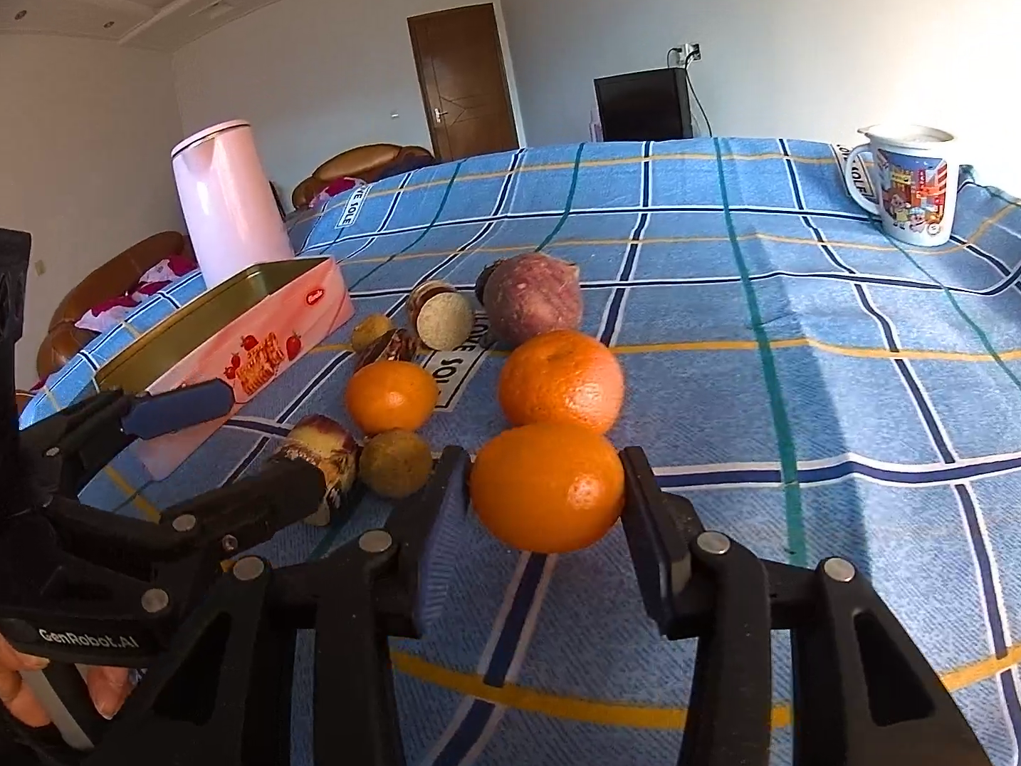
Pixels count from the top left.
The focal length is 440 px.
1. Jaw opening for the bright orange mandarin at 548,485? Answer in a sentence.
It measures about 0.037 m.
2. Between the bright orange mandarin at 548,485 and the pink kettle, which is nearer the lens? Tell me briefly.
Closer: the bright orange mandarin
